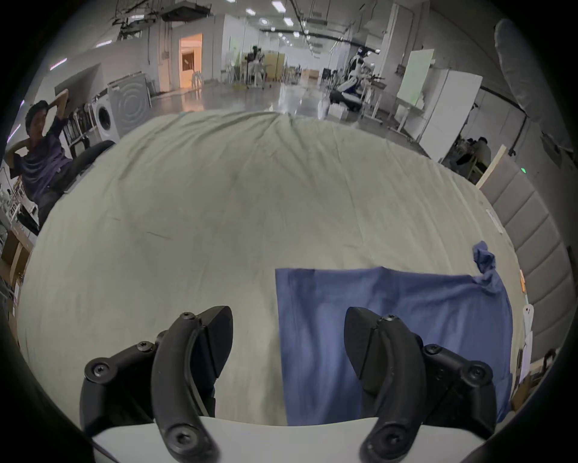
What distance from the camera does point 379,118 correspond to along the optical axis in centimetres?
302.3

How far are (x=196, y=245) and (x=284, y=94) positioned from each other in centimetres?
446.0

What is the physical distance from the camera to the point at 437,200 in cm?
36.4

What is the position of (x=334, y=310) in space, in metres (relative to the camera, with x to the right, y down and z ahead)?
(0.048, 0.083, 0.166)

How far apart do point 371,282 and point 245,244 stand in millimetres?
163

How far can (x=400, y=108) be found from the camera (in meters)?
2.877

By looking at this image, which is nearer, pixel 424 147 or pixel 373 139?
pixel 373 139

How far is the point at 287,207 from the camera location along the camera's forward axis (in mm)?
255

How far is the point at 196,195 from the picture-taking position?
0.248m

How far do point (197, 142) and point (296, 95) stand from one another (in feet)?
13.920

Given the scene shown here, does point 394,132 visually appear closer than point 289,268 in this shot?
No

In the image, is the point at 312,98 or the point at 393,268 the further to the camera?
the point at 312,98

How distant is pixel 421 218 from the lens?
0.965 feet

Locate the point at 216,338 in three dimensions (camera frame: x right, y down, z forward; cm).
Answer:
(-4.1, 6.0, 7.9)

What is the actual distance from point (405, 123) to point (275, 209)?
4333 mm

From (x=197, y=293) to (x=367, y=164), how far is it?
1.475 feet

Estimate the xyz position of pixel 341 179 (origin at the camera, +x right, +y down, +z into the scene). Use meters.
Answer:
(0.105, -0.105, 0.323)

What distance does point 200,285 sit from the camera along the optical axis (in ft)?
0.550

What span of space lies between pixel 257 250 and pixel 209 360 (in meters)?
0.147

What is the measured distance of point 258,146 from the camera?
1.198 feet

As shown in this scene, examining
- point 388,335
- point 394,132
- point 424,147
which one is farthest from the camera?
point 394,132

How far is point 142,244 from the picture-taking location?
0.182 meters

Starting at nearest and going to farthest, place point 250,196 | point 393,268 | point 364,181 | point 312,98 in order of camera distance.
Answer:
point 393,268 → point 250,196 → point 364,181 → point 312,98
